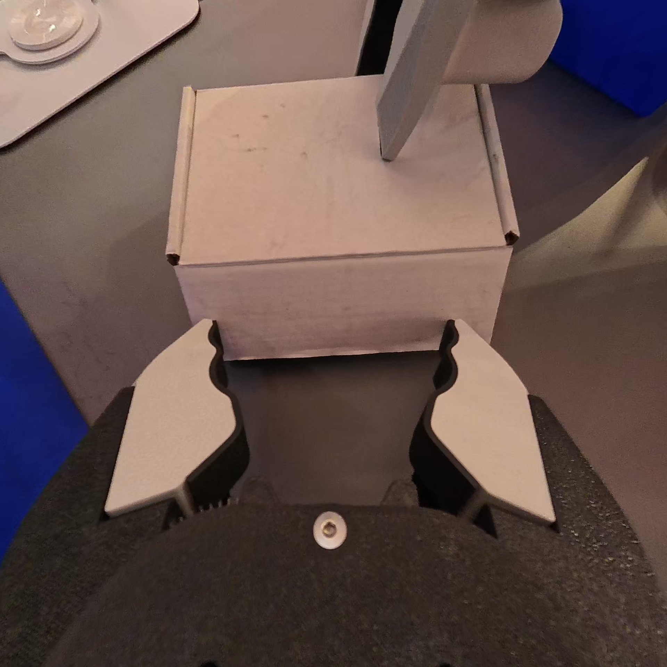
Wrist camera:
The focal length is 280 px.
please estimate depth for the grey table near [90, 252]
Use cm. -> 19.2 cm
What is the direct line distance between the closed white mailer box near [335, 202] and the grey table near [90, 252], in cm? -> 18.0 cm
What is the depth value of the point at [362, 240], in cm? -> 12.2 cm
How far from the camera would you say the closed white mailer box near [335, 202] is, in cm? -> 12.8 cm
